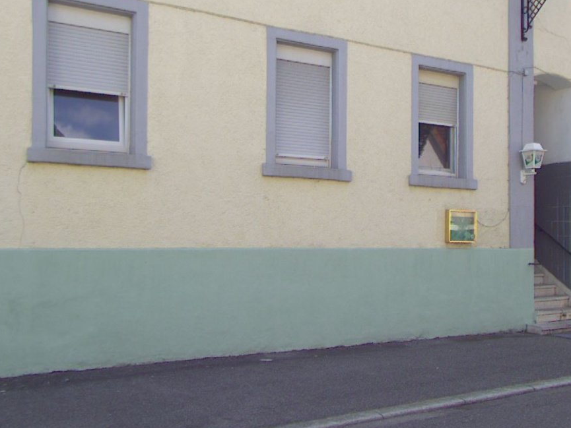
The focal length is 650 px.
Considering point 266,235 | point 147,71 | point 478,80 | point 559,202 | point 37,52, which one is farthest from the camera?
point 559,202

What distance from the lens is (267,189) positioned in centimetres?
805

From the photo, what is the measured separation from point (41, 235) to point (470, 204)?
6.07 m

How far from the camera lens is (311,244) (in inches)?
327

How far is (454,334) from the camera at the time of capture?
366 inches

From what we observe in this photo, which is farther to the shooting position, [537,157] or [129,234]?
[537,157]

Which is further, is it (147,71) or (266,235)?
(266,235)

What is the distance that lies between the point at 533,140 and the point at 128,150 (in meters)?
6.22

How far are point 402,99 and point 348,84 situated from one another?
36.2 inches

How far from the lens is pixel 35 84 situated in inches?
267

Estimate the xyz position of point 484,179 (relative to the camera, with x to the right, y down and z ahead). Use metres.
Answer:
(3.06, -0.52, 9.90)

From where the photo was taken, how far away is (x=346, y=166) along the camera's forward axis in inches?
339

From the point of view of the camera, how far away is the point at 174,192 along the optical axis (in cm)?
746

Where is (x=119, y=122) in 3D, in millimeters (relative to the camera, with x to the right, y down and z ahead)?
(-1854, -987, 7379)

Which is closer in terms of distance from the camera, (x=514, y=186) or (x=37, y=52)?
(x=37, y=52)

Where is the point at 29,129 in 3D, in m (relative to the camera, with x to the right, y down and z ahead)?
(-2.59, -0.82, 6.71)

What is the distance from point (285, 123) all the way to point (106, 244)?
2764 millimetres

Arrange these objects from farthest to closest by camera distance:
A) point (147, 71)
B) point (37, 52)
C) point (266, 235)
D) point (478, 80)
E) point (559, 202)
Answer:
point (559, 202) → point (478, 80) → point (266, 235) → point (147, 71) → point (37, 52)

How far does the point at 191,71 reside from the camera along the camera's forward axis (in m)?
7.60

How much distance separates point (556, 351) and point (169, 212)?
5097 millimetres

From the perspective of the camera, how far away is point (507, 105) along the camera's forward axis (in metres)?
10.1

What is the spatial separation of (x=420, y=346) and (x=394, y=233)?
1.56 metres

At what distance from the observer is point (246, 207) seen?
7.90 meters
